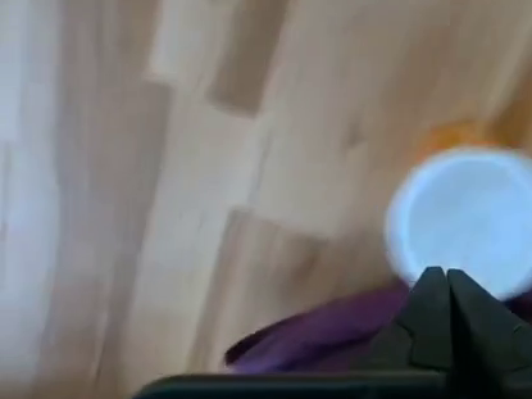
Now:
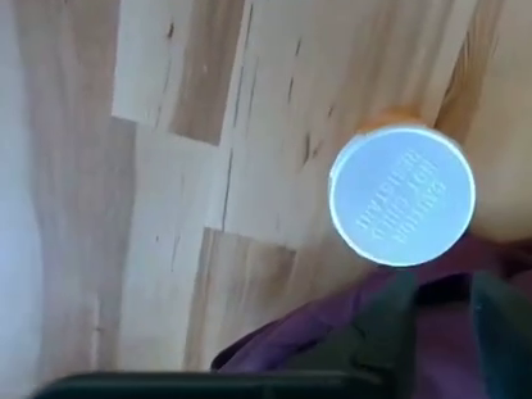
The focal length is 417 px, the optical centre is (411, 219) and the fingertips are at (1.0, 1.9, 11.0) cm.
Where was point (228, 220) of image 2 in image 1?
[259, 202]
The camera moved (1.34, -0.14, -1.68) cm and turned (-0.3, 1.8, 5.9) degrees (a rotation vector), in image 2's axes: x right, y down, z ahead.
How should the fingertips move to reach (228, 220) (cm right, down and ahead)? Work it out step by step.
Same point in image 1: (259, 202)
Lens distortion: small
Without the rotation = (259, 202) rotated by (0.3, -1.8, -5.9) degrees = (243, 216)
Disparity in x = 243 - 228 = 15 px
Pixels from centre = 243 - 411 = -168 px
Depth = (focal length × move right - pixels from centre × move ahead) / disparity = (417 × 1.34 - (-168) × (-1.68)) / 15 = (558.78 - 282.24) / 15 = 276.54 / 15 = 18.4 cm
Right of the camera = (x - centre x) × depth / focal length = (228 - 411) × 18.4 / 417 = -8.1 cm
Down from the camera = (y - centre y) × depth / focal length = (220 - 219) × 18.4 / 417 = 0.0 cm
Offset = (right, down, depth) - fingertips = (-8.1, 0.0, 18.4) - (1.0, 1.9, 11.0) = (-9.1, -1.9, 7.4) cm
Between the fingers? no
